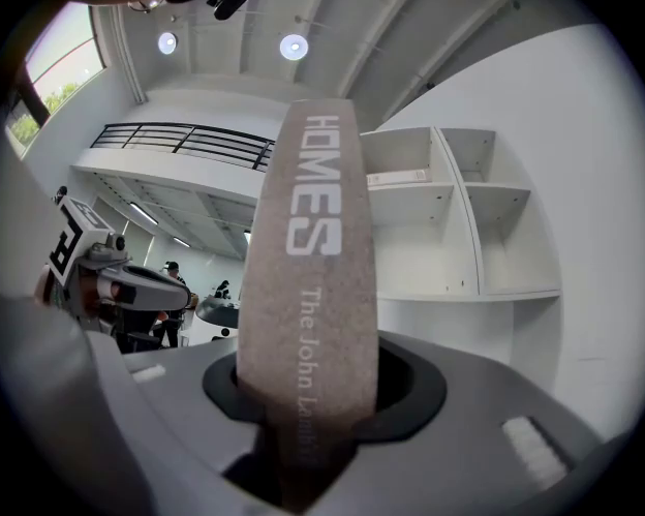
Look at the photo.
### What's the z-distance of the spot at (448, 332) from the camera? Tell me briefly.
Estimated at 561 mm.

### At what distance from the camera does the spot at (254, 200) appear? Tell me briefly.
The spot at (254, 200) sits about 2013 mm away.

### Can you tell how far the spot at (397, 142) is from the camera? Tell me briefly.
It's roughly 532 mm from the lens.

### How much farther into the scene does the spot at (254, 198) lie than the spot at (184, 302)? Tell me briefly.
Roughly 1814 mm.

### Please tell me the depth of the spot at (448, 309) as seen from the camera. Tell me briefly.
Close to 613 mm.

### depth of the spot at (369, 184)
Tell me briefly.
Estimated at 458 mm.

### Using depth, how far is the spot at (448, 309) from the spot at (369, 184)? Tell me briefly.
684 mm

